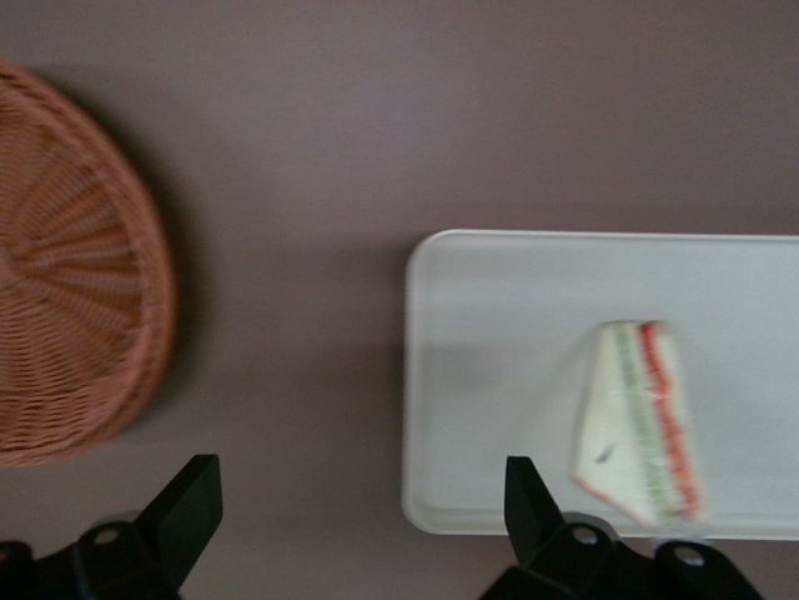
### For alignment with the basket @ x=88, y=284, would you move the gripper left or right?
left

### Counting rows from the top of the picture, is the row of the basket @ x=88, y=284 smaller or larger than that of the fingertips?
smaller

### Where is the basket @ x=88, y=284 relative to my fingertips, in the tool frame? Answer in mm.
227 mm to the left, 35 mm up, 214 mm forward

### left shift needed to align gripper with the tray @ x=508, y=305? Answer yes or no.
no

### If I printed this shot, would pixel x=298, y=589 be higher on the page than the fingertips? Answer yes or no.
no

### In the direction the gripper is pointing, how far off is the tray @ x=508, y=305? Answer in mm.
roughly 220 mm

